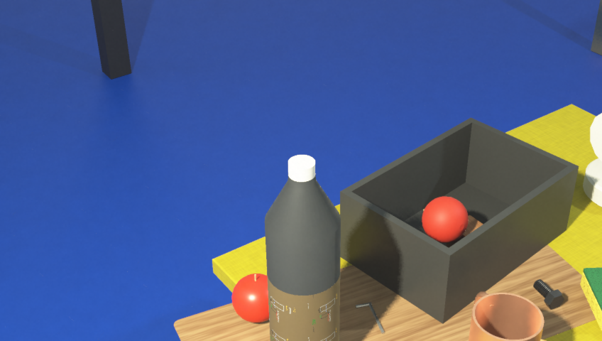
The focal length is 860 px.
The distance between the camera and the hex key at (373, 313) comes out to 1190 mm.
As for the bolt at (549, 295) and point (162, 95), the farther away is point (162, 95).
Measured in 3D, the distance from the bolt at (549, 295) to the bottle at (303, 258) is 411 mm.
